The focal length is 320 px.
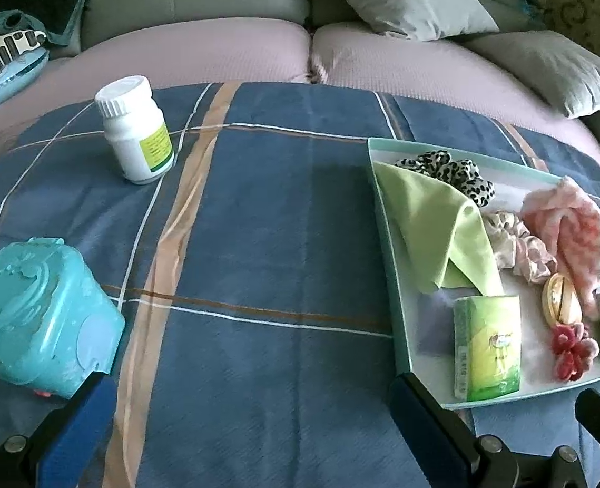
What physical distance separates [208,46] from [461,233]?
601 millimetres

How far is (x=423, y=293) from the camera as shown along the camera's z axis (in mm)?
208

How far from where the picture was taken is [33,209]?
254 millimetres

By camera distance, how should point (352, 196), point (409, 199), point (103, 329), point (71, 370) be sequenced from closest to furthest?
point (71, 370) < point (103, 329) < point (409, 199) < point (352, 196)

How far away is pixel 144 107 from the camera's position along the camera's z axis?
239 millimetres

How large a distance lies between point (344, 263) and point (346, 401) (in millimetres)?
98

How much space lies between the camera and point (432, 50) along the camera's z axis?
0.596 meters

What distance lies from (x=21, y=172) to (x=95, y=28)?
33.90 inches

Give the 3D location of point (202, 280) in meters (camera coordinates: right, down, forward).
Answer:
(-0.069, 0.025, 0.218)

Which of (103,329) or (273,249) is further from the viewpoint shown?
(273,249)

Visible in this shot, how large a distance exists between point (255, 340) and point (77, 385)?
0.112 m

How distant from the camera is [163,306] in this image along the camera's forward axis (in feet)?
0.665

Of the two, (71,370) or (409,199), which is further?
(409,199)

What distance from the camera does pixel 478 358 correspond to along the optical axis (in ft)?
0.533

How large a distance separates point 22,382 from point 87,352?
1.78 inches

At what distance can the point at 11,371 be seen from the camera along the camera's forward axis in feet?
0.312

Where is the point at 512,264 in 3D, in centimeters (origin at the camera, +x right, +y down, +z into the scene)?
(17.4, 1.0, 22.1)

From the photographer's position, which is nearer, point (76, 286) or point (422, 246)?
point (76, 286)

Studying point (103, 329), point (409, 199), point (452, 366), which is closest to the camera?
point (103, 329)

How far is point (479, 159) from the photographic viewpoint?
293 mm

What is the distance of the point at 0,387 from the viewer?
144 millimetres

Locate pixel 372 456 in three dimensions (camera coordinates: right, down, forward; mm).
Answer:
(46, 117, 151)

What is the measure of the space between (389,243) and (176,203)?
0.583 feet
